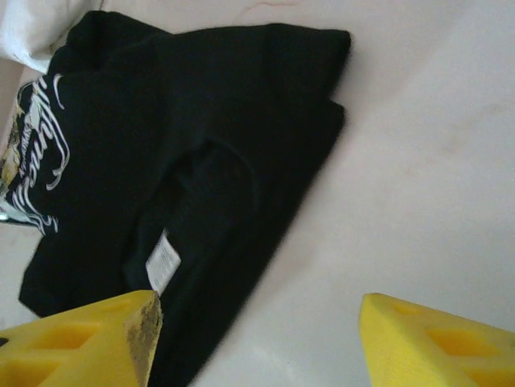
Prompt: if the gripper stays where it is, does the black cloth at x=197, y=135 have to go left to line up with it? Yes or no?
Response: no

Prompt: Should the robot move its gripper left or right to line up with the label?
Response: left

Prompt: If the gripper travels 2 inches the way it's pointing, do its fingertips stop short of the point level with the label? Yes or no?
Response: yes

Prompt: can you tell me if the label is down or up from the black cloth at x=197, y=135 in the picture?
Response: down

